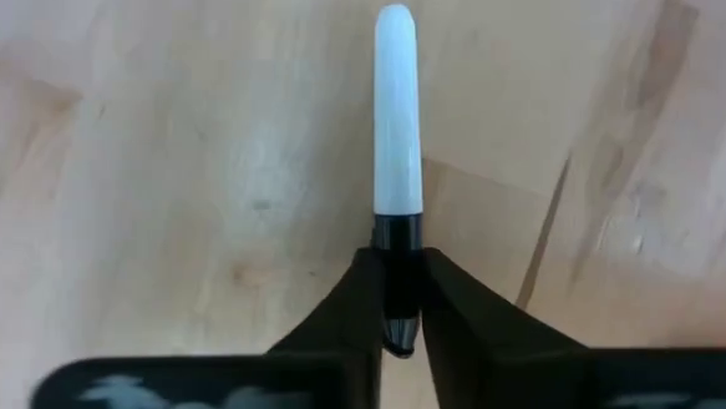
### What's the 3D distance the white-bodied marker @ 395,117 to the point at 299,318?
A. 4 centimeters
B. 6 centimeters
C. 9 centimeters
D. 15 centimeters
B.

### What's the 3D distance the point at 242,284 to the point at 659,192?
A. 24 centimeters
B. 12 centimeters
B.

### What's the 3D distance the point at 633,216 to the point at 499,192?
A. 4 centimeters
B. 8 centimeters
A.

